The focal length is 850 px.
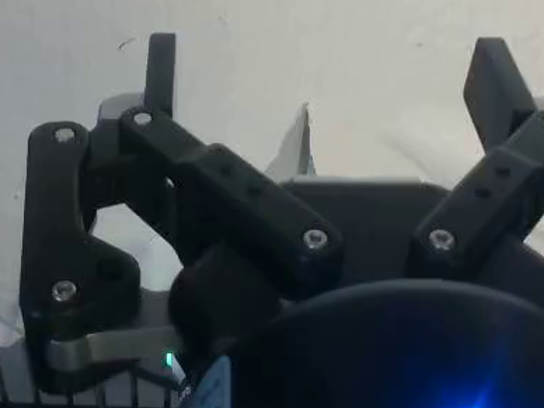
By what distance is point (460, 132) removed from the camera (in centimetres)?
71.6

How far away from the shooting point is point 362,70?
66.3 cm

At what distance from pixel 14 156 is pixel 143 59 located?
0.163 meters

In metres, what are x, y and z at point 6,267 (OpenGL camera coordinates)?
(-0.268, -0.064, -0.850)

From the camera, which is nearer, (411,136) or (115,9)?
(115,9)

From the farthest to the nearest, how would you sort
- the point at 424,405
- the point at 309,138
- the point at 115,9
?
the point at 309,138, the point at 115,9, the point at 424,405

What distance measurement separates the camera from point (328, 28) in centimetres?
63.0

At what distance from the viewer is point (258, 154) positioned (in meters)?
0.731

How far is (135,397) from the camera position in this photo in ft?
3.442

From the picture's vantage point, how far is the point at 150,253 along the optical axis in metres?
0.829

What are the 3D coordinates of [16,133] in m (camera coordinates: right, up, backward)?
(-0.216, 0.059, -0.707)

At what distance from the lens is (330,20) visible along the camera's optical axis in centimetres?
62.5

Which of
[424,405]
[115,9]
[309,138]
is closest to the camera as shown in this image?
[424,405]

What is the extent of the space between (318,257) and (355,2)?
1.664 ft

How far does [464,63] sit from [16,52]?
34.3cm

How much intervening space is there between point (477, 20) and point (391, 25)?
2.41 inches

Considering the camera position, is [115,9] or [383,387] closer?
[383,387]

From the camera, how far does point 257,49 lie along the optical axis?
64.4 cm

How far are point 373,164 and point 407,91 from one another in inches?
3.39

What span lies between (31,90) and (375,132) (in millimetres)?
283

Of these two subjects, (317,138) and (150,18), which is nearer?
(150,18)

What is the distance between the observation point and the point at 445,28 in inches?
24.99

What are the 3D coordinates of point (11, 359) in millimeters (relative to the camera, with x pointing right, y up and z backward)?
(-300, -179, -979)
